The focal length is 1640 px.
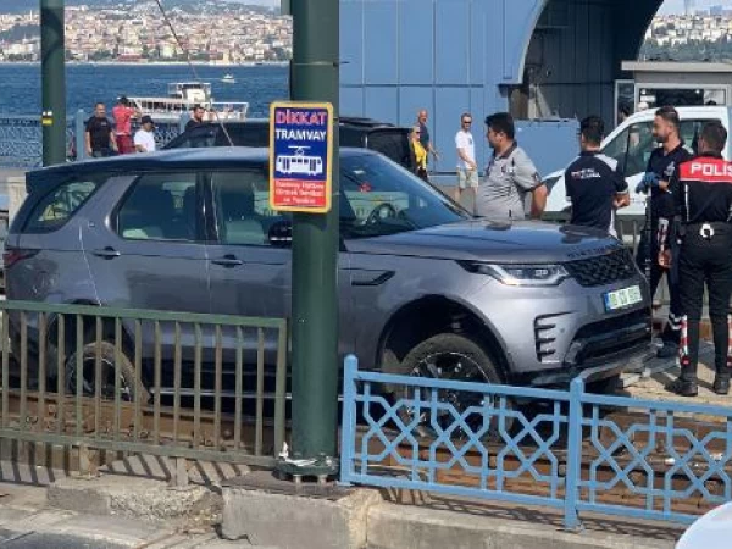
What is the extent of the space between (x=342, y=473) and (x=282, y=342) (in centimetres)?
77

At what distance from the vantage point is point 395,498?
878 cm

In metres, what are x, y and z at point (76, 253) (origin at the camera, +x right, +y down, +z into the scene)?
(-1.91, -0.14, 10.75)

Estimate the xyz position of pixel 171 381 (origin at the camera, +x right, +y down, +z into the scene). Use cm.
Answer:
(-124, 68, 1046)

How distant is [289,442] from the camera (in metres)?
8.77

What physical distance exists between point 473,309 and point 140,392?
198 centimetres

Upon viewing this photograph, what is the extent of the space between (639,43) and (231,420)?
87.6 feet

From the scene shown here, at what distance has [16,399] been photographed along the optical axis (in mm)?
10022

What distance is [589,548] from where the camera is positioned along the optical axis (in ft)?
25.1

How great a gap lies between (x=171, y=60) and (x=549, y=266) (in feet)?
19.3

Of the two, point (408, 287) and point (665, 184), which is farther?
point (665, 184)

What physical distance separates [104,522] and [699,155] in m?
4.68

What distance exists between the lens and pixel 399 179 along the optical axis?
10883 millimetres

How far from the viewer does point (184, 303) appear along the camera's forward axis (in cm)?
1042

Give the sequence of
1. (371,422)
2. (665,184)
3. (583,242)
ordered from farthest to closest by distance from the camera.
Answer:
(665,184), (583,242), (371,422)

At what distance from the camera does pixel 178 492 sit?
29.2ft

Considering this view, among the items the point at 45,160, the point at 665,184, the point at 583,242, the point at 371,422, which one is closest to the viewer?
the point at 371,422

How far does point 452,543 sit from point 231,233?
126 inches

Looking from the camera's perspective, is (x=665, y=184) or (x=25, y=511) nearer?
(x=25, y=511)

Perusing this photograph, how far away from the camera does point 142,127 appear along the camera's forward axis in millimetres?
28774

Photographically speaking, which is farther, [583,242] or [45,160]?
[45,160]

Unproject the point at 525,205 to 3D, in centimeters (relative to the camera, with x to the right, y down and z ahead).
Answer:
(125, -54, 1290)

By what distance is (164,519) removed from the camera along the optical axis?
28.8ft
